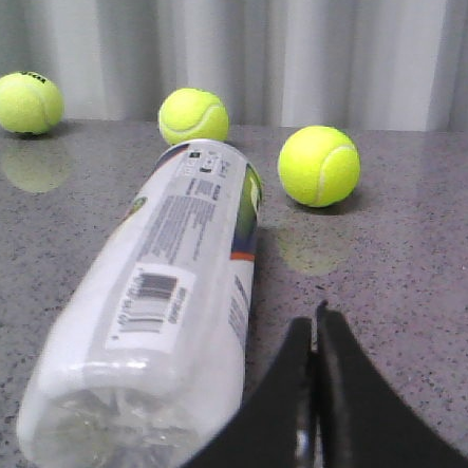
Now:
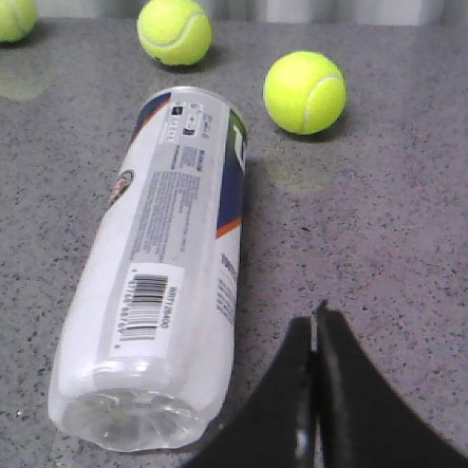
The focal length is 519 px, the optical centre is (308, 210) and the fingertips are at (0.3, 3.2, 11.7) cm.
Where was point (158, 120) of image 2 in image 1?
[175, 162]
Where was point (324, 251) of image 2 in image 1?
[341, 308]
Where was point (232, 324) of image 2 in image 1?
[244, 351]
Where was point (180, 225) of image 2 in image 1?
[193, 238]
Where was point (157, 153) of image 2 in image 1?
[172, 183]
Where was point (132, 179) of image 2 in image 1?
[144, 202]
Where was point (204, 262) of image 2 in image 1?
[217, 275]
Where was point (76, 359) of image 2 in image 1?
[63, 353]
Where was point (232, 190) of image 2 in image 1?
[247, 230]
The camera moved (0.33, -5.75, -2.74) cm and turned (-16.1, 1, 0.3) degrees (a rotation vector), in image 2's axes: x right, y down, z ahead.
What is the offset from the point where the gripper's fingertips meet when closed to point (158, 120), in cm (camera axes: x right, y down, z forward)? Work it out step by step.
Match in image 1: (175, 162)
Lens distortion: small
Without the rotation = (175, 162) rotated by (16.1, -1, -0.3) degrees = (155, 7)
Parallax in y = 7 − 120 = -113 px
Pixels from centre = 7 − 210 = -203 px
Depth = (focal length × move down − pixels from centre × move ahead) ÷ parallax = (519 × (-5.75) − (-203) × (-2.74)) ÷ (-113) = (-2984.25 − 556.22) ÷ (-113) = -3540.47 ÷ (-113) = 31.3 cm
Right of the camera = (x − centre x) × depth ÷ focal length = (158 − 308) × 31.3 ÷ 519 = -9.0 cm
Down from the camera = (y − centre y) × depth ÷ focal length = (120 − 210) × 31.3 ÷ 519 = -5.4 cm
Offset = (right, down, depth) − fingertips = (-9.0, -5.4, 31.3) − (0.3, 3.2, 11.7) = (-9.3, -8.6, 19.6) cm
Between the fingers? no
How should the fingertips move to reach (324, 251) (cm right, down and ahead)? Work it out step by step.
Match in image 1: (341, 308)
Lens distortion: small
Without the rotation = (341, 308) rotated by (16.1, -1, -0.3) degrees = (332, 161)
Parallax in y = 161 − 251 = -90 px
Pixels from centre = 161 − 210 = -49 px
Depth = (focal length × move down − pixels from centre × move ahead) ÷ parallax = (519 × (-5.75) − (-49) × (-2.74)) ÷ (-90) = (-2984.25 − 134.26) ÷ (-90) = -3118.51 ÷ (-90) = 34.7 cm
Right of the camera = (x − centre x) × depth ÷ focal length = (324 − 308) × 34.7 ÷ 519 = 1.1 cm
Down from the camera = (y − centre y) × depth ÷ focal length = (251 − 210) × 34.7 ÷ 519 = 2.7 cm
Offset = (right, down, depth) − fingertips = (1.1, 2.7, 34.7) − (0.3, 3.2, 11.7) = (0.8, -0.5, 23.0) cm
Between the fingers? no
